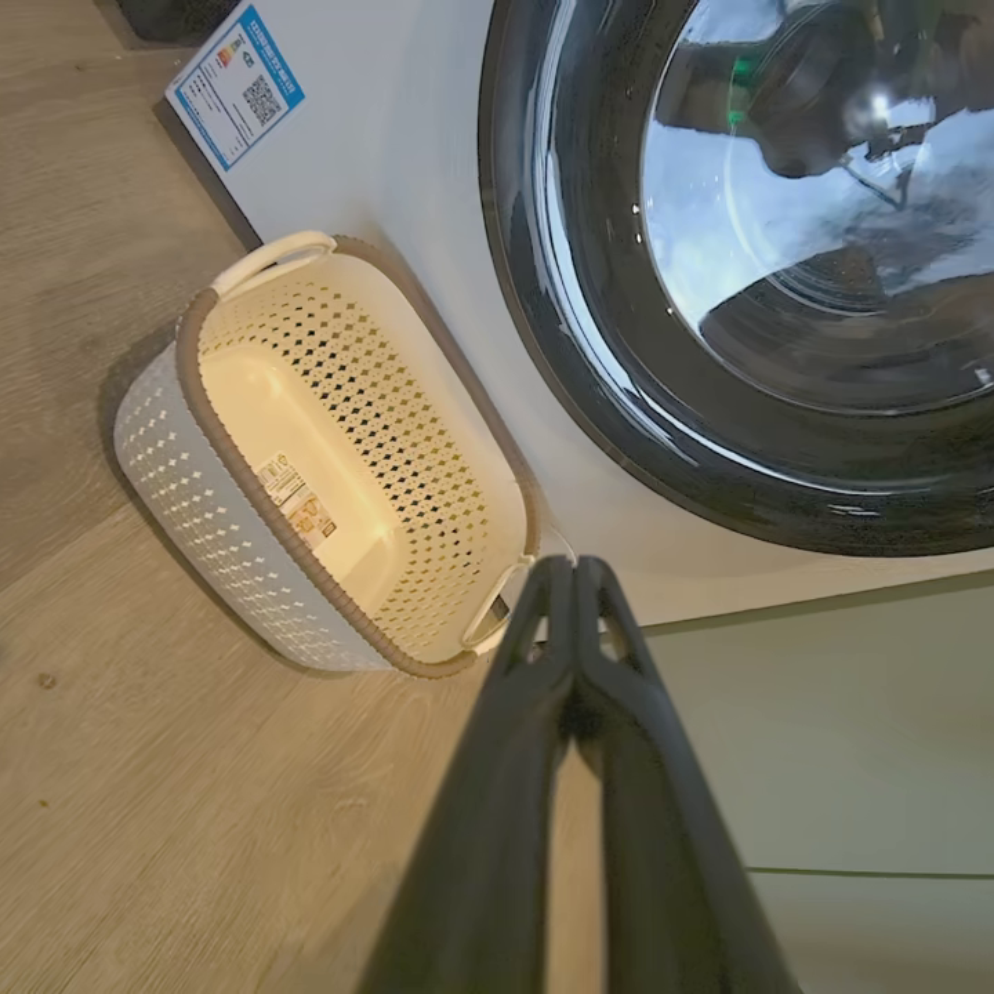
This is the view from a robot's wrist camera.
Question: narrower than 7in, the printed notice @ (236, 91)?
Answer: Yes

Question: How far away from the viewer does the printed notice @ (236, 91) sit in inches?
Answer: 19.6

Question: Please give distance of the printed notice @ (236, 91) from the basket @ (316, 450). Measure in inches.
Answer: 11.1

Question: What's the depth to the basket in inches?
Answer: 22.9

